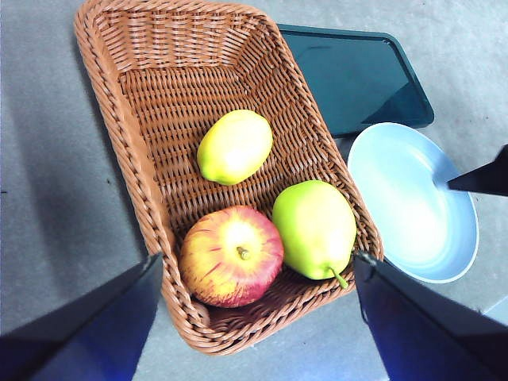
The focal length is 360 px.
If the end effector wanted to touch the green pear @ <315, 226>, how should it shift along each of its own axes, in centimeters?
Go 4.3 centimeters to the right, 5.2 centimeters down and 13.7 centimeters forward.
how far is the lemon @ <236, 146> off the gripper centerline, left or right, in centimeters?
Probably 2.0 centimeters to the left.
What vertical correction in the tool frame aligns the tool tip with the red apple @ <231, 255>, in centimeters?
In the end effector's frame, the vertical correction needed to align with the red apple @ <231, 255> is 5.4 centimeters down.
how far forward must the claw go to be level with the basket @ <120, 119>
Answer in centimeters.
Roughly 14.8 centimeters.
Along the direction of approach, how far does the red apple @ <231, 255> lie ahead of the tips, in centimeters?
9.6 centimeters ahead.
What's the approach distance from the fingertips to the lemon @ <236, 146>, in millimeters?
The lemon @ <236, 146>: 177 millimeters.
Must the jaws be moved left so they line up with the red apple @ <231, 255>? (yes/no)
Yes
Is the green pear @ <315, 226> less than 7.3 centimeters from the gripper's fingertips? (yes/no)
No
